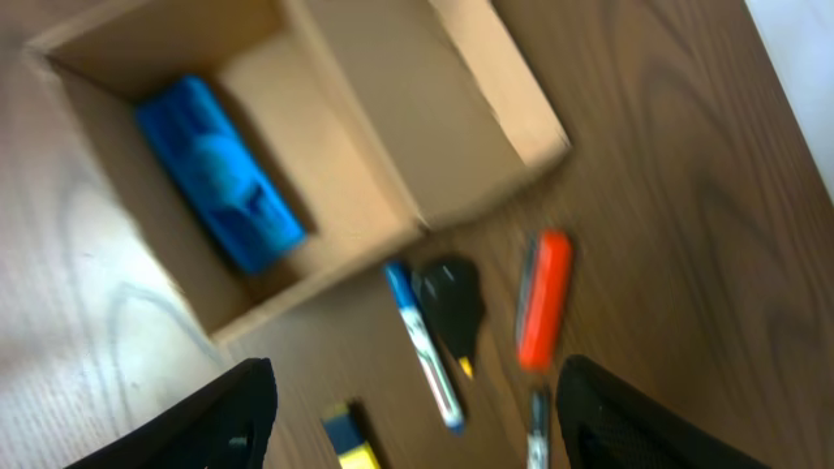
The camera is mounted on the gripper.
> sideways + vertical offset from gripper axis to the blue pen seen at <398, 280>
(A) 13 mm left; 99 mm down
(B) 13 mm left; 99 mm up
(A)
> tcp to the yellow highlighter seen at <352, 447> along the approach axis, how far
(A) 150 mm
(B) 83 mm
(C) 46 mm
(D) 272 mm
(A)
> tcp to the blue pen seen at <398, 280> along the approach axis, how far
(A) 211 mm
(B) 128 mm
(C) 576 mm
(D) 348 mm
(A)
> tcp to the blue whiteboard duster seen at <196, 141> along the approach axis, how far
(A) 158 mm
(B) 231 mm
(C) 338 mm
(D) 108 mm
(B)
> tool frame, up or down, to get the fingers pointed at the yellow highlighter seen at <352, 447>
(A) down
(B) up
(A)
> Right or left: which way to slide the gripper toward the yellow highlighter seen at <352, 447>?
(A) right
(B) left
(B)
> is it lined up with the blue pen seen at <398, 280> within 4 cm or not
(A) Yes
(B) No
(B)
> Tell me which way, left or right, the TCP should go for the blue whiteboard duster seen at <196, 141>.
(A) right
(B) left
(B)
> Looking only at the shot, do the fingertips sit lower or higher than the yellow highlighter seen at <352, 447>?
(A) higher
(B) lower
(A)
